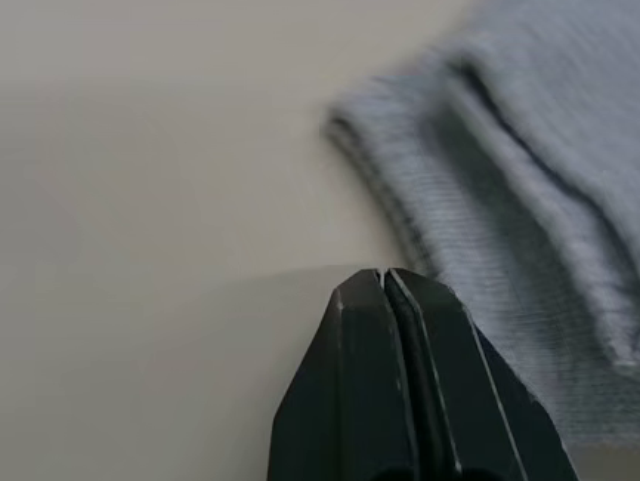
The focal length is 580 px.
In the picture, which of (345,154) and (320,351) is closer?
(320,351)

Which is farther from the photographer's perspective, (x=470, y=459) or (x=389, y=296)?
(x=389, y=296)

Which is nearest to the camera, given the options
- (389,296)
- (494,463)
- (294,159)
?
(494,463)

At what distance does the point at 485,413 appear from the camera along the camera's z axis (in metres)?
0.063

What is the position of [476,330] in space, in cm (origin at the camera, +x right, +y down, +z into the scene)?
(2.0, 1.1, 7.3)

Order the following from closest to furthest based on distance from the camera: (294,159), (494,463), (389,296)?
1. (494,463)
2. (389,296)
3. (294,159)

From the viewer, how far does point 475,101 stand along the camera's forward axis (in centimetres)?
10.2

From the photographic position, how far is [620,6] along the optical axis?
0.399ft

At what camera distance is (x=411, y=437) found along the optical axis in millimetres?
60

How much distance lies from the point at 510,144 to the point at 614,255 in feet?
0.080

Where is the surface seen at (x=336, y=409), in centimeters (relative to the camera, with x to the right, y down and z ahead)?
(0.2, 1.8, 6.4)

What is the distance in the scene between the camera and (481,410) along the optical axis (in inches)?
2.49

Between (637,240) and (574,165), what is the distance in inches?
0.63

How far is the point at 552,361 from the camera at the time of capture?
0.090 m

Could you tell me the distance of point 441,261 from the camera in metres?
0.096

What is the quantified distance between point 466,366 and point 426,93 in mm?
56

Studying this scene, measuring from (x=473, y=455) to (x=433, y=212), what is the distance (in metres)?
0.047

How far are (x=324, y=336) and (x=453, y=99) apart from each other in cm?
5.4

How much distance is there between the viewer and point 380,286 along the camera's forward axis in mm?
82

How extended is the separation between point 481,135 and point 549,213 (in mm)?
18

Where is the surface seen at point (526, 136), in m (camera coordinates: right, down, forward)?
(0.035, -0.017, 0.098)

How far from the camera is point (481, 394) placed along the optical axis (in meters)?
0.065
